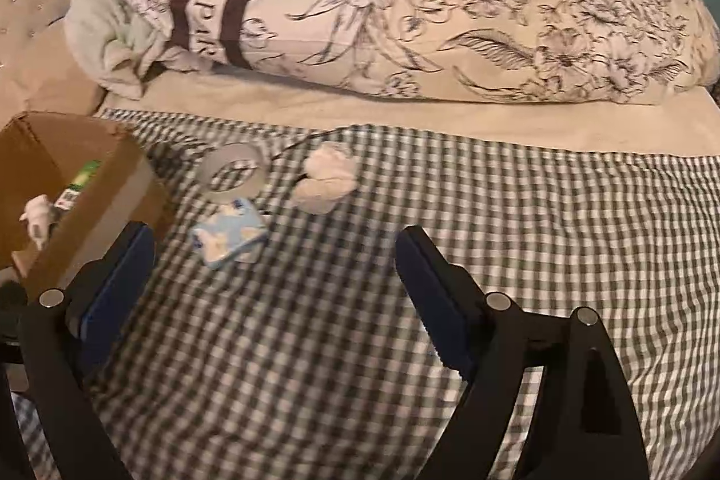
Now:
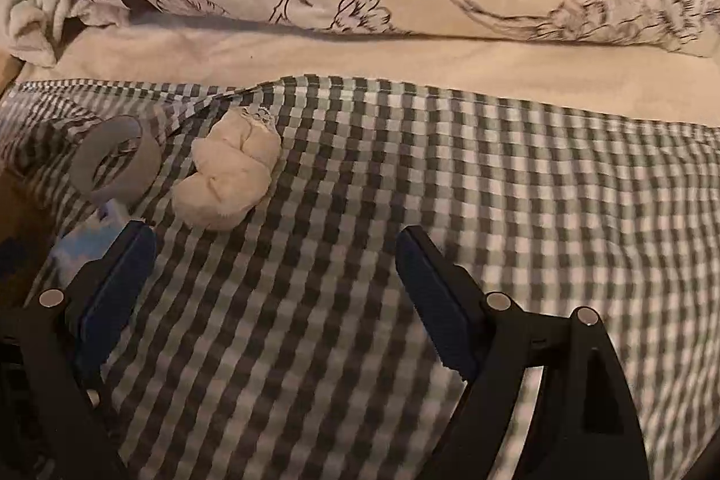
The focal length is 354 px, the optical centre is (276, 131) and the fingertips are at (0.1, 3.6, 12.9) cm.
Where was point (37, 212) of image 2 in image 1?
[162, 208]
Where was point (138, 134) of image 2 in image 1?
[247, 157]
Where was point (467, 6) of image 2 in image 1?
[467, 82]
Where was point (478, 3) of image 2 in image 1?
[474, 81]
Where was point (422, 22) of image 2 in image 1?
[438, 92]
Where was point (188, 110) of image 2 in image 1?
[286, 143]
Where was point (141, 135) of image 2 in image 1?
[258, 157]
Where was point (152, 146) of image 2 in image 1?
[262, 165]
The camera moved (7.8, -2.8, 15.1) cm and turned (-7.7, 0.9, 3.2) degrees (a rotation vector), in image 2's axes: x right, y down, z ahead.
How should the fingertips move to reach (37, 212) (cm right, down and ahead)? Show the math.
In image 1: (162, 208)
Lens distortion: too large to triangulate
Estimated depth ≈ 24.9 cm
Right of the camera ≈ -20.7 cm
Down from the camera ≈ 7.0 cm
Offset = (right, down, depth) - fingertips = (-20.7, 7.0, 24.9) - (0.1, 3.6, 12.9) = (-20.8, 3.4, 12.0) cm
Between the fingers? no
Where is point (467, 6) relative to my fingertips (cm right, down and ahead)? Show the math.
In image 1: (467, 82)
Lens distortion: too large to triangulate
Estimated depth ≈ 24.1 cm
Right of the camera ≈ 15.3 cm
Down from the camera ≈ -10.0 cm
Offset = (right, down, depth) - fingertips = (15.3, -10.0, 24.1) - (0.1, 3.6, 12.9) = (15.2, -13.6, 11.2) cm
Between the fingers? no
